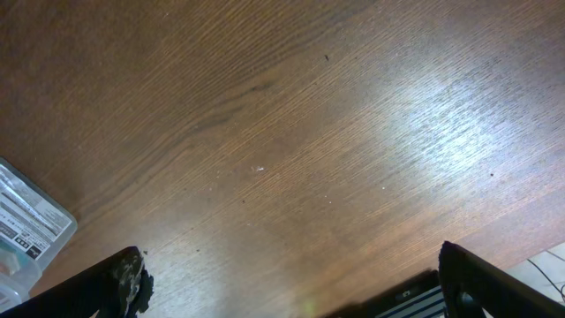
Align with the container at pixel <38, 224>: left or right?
left
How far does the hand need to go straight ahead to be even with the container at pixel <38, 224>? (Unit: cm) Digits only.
14.3
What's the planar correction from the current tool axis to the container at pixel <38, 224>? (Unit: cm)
22.8 to the left, then 9.6 down
